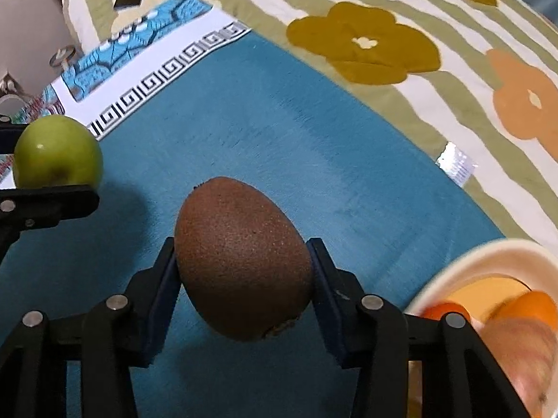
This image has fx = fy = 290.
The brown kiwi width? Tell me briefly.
Measured across, the brown kiwi comes to 4.5 centimeters.

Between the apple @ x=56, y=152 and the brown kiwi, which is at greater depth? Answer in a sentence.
Comparing how far the apple @ x=56, y=152 and the brown kiwi are from the camera, the farther is the apple.

